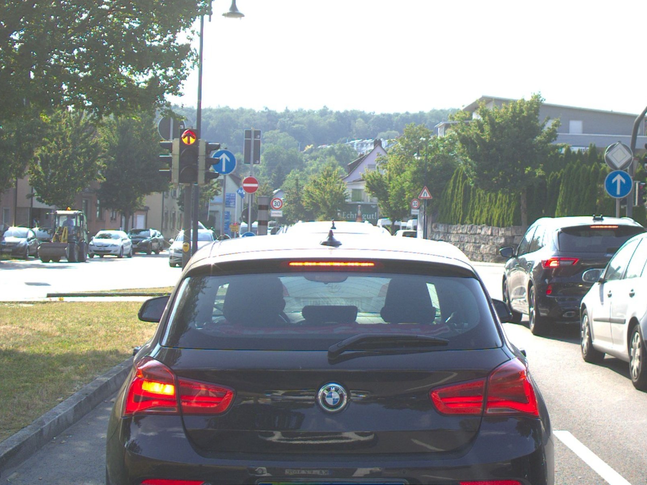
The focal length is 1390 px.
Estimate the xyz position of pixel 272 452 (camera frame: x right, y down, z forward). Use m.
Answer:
(-0.18, 0.73, 4.88)

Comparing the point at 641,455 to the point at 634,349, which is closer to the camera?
the point at 641,455

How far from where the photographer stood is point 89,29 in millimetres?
18256

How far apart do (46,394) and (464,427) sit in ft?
21.7

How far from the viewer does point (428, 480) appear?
4793 millimetres

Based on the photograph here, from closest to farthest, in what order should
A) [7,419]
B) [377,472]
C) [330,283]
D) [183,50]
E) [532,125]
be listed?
[377,472], [330,283], [7,419], [183,50], [532,125]

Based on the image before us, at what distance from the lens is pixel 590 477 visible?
8.27 metres

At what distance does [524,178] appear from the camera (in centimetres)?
6149

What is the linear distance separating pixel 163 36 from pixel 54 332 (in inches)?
165

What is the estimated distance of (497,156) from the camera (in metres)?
61.4

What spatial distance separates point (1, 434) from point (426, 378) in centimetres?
479

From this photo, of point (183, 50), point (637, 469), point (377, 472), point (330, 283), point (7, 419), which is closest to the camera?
point (377, 472)

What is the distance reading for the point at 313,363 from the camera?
193 inches

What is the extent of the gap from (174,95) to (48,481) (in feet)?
30.6

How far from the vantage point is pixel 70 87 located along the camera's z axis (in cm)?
1596

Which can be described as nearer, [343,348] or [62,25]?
[343,348]

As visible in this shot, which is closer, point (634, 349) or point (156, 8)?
point (634, 349)

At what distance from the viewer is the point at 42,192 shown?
7923 centimetres

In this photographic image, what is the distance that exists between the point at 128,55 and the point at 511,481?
12409 millimetres

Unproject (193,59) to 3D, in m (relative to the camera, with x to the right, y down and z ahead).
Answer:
(-1.59, -2.22, 16.93)

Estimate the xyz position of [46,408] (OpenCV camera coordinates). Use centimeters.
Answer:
(-205, 122, 1028)

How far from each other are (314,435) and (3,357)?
9780 millimetres

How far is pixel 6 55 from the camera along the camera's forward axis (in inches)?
692
